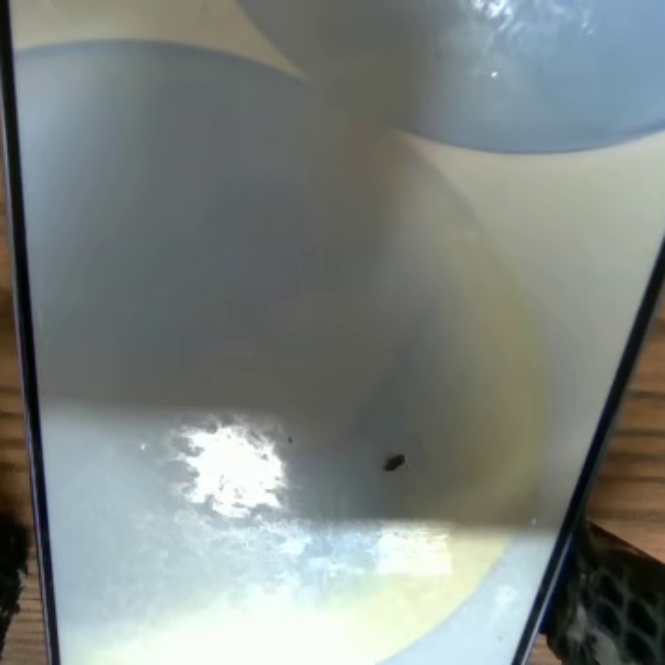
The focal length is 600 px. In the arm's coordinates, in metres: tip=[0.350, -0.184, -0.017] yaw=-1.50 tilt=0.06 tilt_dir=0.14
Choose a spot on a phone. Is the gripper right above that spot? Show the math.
Phone: at (353, 193)
Going straight down, the gripper lands at: (281, 546)
Offset right in the picture ≈ 0.008 m
Offset up in the picture ≈ 0.056 m
Picture right, in the arm's axes = (cos(yaw), sin(yaw)) = (cos(-1.50), sin(-1.50)) = (0.071, -0.997)
Picture up, in the arm's axes = (-sin(yaw), cos(yaw)) = (0.997, 0.071)
Move = offset right * picture right + offset up * picture up = 0.008 * (0.071, -0.997) + 0.056 * (0.997, 0.071) = (0.056, -0.004) m
New position = tip + move = (0.350, -0.184) + (0.056, -0.004) = (0.406, -0.188) m
Distance to move = sqrt(0.056^2 + (-0.004)^2) = 0.056 m
Lined up (within 0.02 m)? 0.056 >= 0.02, so no
